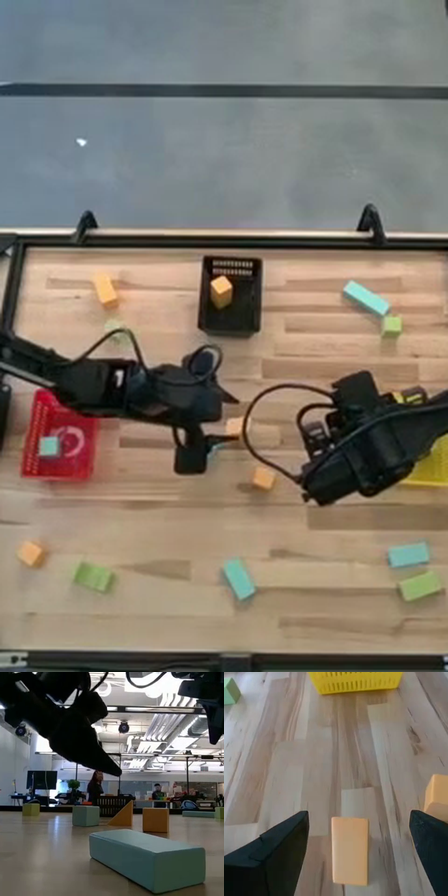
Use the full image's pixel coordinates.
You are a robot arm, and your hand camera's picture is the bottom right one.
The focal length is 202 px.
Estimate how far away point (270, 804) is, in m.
0.218
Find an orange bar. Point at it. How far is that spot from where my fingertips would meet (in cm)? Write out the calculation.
Where the fingertips would meet: pixel (363, 821), depth ~ 11.0 cm
Orange bar: pixel (349, 850), depth ~ 15.4 cm
Ahead = object depth - fingertip depth = 15.4 - 11.0 = 4.4 cm
Right of the fingertips ~ -0.6 cm
Down from the fingertips ~ 3.0 cm
Distance = sqrt(ahead**2 + right**2 + down**2) = sqrt(4.4**2 + (-0.6)**2 + 3.0**2) = 5.4 cm
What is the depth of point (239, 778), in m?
0.244
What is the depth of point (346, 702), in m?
0.305
